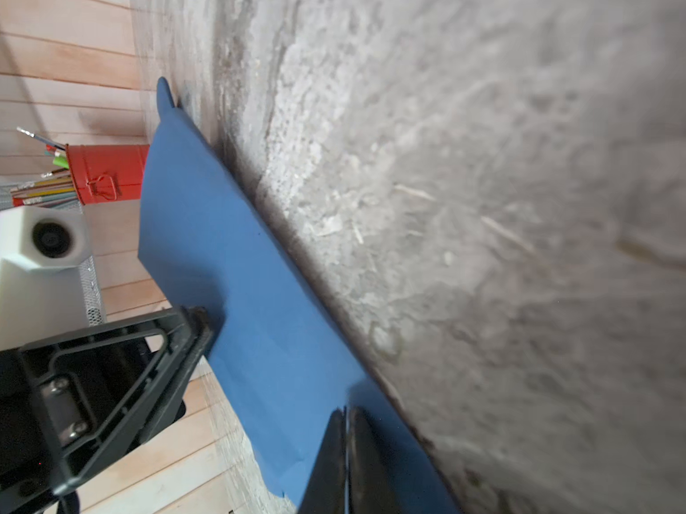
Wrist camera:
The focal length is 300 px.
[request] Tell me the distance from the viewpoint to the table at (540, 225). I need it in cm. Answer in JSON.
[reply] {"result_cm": 4.6}
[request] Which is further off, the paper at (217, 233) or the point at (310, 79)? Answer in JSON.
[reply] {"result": "paper at (217, 233)"}
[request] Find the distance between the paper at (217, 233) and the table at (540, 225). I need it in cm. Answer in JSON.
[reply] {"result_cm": 13.9}
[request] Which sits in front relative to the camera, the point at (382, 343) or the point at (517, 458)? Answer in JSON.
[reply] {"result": "point at (517, 458)"}
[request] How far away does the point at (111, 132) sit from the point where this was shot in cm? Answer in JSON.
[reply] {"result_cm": 58.9}
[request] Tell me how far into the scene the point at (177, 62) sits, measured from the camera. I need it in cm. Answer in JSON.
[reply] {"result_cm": 23.5}
